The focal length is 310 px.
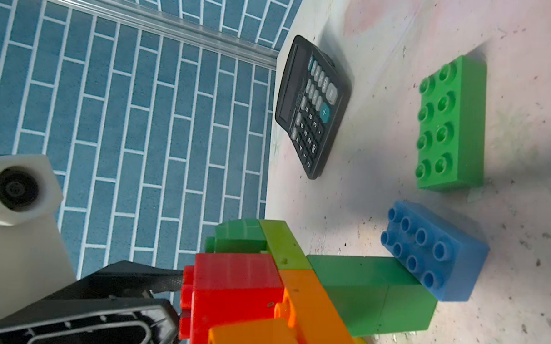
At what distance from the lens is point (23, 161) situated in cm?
18.9

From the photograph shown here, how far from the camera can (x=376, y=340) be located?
0.214 m

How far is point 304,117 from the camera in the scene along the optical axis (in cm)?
41.9

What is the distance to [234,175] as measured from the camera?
79.9 centimetres

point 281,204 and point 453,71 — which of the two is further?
point 281,204

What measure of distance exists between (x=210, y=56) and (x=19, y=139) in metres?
0.409

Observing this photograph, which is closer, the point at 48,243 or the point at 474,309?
the point at 474,309

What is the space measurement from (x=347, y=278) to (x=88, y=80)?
758mm

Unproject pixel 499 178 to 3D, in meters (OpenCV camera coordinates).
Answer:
(0.113, 0.002, 0.138)

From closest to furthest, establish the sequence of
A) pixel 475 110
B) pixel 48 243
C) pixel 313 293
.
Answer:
pixel 313 293
pixel 475 110
pixel 48 243

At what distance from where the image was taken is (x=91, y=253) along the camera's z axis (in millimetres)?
684

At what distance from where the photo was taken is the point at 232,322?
0.440ft

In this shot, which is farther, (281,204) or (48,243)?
(281,204)

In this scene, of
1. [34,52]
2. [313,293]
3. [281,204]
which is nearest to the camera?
[313,293]

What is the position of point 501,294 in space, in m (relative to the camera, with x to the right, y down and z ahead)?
(0.108, 0.054, 0.124)

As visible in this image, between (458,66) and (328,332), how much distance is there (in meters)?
0.144

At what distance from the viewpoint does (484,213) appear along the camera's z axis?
0.466ft

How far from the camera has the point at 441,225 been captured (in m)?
0.152

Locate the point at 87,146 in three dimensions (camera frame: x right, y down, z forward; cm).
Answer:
(-37.4, -4.1, 72.7)

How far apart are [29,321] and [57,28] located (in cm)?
75.4

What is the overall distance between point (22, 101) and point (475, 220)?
818 millimetres

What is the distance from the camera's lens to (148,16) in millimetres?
778

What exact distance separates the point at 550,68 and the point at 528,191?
0.172 ft
